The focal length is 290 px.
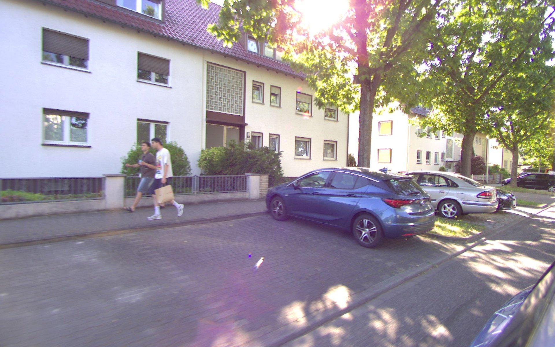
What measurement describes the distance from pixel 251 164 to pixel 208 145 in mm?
5034

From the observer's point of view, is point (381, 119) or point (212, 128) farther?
point (381, 119)

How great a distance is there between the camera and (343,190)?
5.93 metres

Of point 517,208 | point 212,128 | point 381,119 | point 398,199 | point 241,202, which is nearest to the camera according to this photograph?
point 398,199

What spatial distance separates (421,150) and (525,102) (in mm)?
16262

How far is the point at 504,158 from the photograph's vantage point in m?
48.1

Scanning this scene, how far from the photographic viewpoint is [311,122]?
19.4m

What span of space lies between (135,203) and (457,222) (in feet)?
27.4

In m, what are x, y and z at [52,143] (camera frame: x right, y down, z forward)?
(-8.26, -0.97, 10.70)

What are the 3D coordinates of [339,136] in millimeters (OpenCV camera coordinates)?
(4914, -2427, 21376)

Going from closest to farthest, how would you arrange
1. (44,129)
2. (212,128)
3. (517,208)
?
(44,129), (517,208), (212,128)

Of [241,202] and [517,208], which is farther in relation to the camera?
[517,208]

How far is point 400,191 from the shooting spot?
5.26 metres

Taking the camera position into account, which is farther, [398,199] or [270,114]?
[270,114]

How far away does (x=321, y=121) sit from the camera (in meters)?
20.0

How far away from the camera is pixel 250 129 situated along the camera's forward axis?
16.2 m

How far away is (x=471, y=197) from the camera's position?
8570mm

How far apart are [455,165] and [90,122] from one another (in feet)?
126

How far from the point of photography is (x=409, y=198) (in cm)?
522

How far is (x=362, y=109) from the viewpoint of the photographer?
363 inches

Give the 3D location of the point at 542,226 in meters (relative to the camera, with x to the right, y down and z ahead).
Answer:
(7.45, 1.52, 7.96)

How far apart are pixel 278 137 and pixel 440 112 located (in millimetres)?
9493

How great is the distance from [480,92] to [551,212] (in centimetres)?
579
